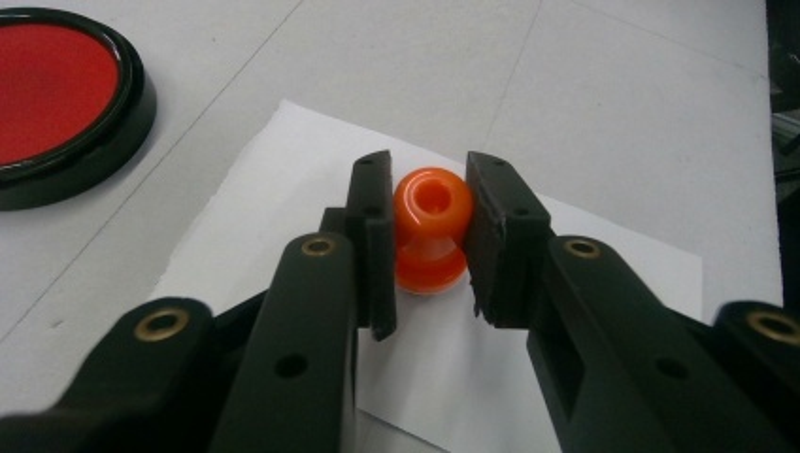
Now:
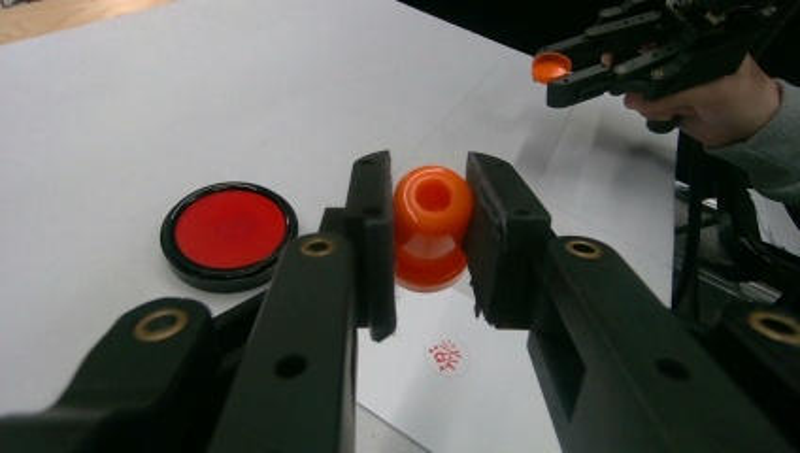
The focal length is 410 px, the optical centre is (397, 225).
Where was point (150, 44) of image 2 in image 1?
out of view
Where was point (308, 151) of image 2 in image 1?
out of view
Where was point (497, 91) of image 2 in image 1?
out of view
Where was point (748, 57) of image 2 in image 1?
out of view
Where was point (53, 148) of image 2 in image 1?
out of view
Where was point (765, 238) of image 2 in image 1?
out of view
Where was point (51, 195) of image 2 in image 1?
out of view
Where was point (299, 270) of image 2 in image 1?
on the gripper
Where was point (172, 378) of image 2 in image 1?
on the gripper
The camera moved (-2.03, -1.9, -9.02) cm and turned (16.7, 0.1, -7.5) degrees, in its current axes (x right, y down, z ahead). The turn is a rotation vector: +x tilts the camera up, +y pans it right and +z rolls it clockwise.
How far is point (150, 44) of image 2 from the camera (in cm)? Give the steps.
Match in image 1: out of view, so can't triangulate
Estimated depth ≈ 33.9 cm
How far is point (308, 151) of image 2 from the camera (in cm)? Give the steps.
Match in image 1: out of view, so can't triangulate
Estimated depth ≈ 28.7 cm
